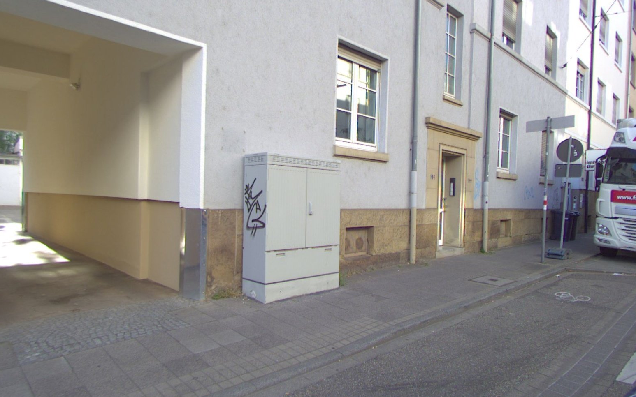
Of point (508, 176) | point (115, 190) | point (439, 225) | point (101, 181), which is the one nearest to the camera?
point (115, 190)

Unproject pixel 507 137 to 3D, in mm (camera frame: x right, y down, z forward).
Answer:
(5873, -1826, 12959)

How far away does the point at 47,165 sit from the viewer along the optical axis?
10.2 m

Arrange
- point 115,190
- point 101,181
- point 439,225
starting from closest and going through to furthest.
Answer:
point 115,190, point 101,181, point 439,225

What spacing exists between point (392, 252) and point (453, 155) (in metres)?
3.63

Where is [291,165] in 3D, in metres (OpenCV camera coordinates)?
(-0.35, -0.42, 5.35)

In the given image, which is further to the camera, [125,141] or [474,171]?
[474,171]

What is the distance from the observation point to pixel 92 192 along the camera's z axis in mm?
7655

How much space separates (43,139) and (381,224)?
9.17 m

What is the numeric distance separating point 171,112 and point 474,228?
314 inches

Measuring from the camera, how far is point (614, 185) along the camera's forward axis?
11.0 meters

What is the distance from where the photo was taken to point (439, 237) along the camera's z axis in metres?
10.4

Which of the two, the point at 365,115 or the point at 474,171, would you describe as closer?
the point at 365,115

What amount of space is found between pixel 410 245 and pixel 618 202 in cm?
645

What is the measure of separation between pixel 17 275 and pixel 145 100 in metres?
3.25

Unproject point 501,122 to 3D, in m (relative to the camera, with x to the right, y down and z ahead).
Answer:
(5.09, -2.03, 11.60)

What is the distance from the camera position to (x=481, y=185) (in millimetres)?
10854

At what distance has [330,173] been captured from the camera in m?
5.89

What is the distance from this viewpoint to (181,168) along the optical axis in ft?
17.2

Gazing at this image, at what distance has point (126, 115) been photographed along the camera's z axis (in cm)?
644

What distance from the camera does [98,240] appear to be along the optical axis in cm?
764

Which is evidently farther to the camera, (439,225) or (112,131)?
(439,225)

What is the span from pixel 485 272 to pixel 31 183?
1224 cm
